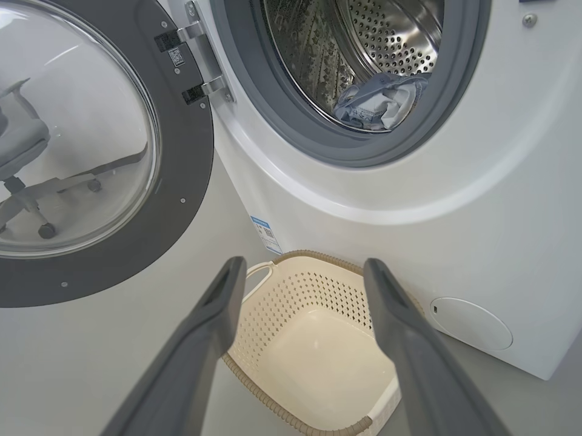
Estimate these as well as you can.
Work out which of point (309, 205) and the basket at (302, 290) is closer to the camera. Reply in plain English.
Answer:
Of point (309, 205) and the basket at (302, 290), nearest the camera position is point (309, 205).
Estimate depth: point (439, 198). Reply in plain English.
Answer:
The depth of point (439, 198) is 30.0 centimeters.
Find the distance between the clothes at (378, 105) and the camera. Reply in plain English.
Answer:
The camera sees the clothes at (378, 105) at a depth of 37.8 centimeters.
